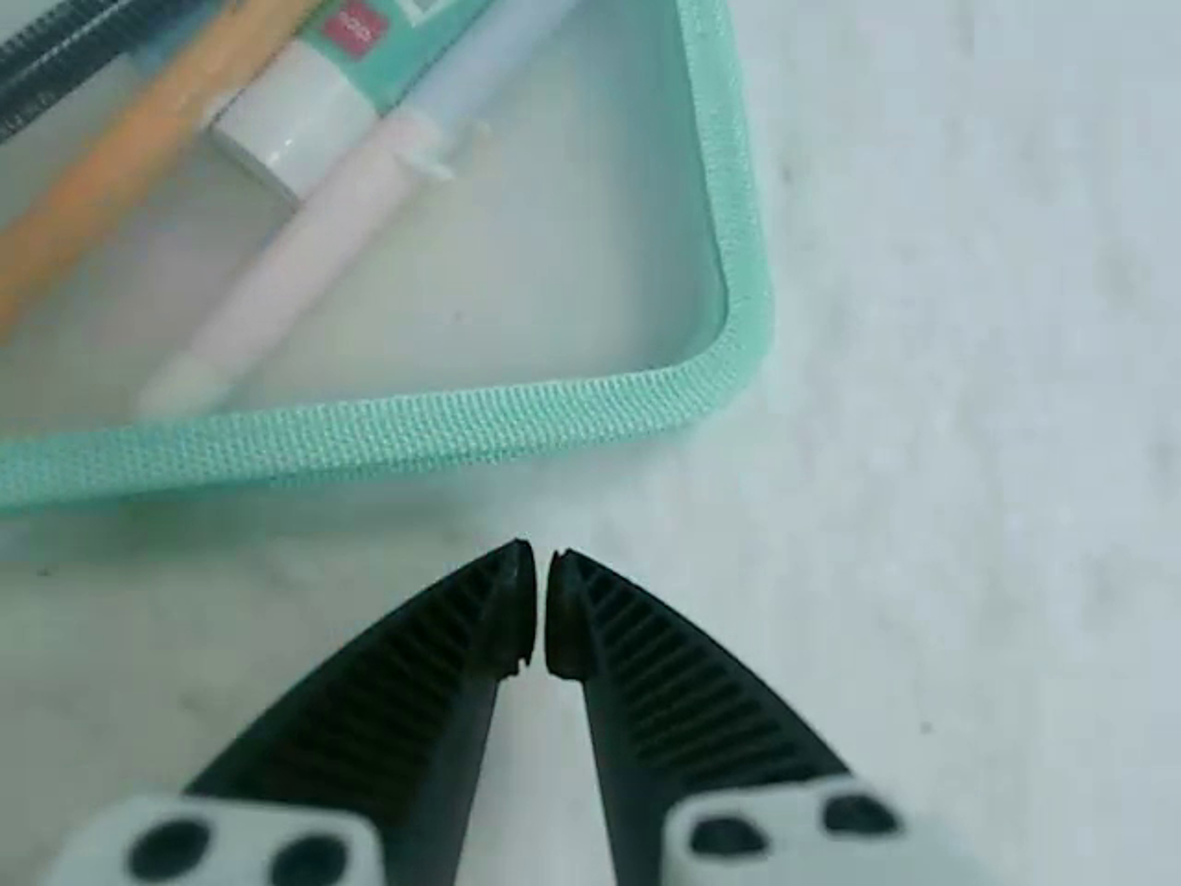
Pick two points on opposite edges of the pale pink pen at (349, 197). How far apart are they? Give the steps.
Actual size: about 1.4 cm
Endpoints: (326, 174), (381, 229)
Size in pixels = sqrt((381 - 326)^2 + (229 - 174)^2) = 78 px
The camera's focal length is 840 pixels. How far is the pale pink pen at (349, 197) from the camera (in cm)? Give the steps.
Depth = focal length * actual size / size in pixels = 840 * 1.4 / 78 = 15.1 cm
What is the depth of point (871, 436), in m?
0.156
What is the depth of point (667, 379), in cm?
14.5
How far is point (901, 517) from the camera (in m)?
0.155
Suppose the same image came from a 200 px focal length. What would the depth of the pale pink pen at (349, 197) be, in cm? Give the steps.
Depth = focal length * actual size / size in pixels = 200 * 1.4 / 78 = 3.6 cm
